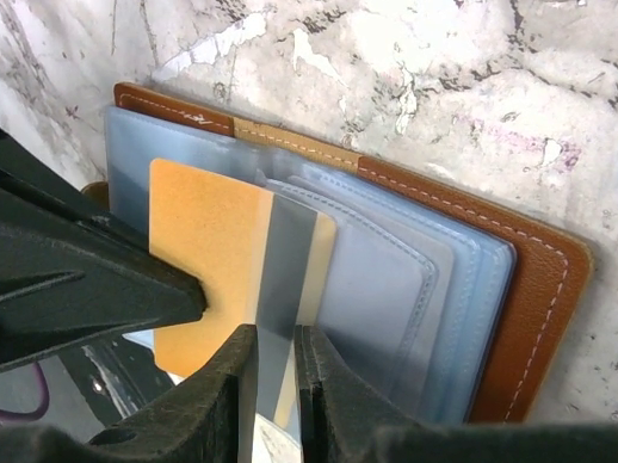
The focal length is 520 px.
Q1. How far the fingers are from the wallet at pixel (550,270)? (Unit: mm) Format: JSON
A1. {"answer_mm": 76}

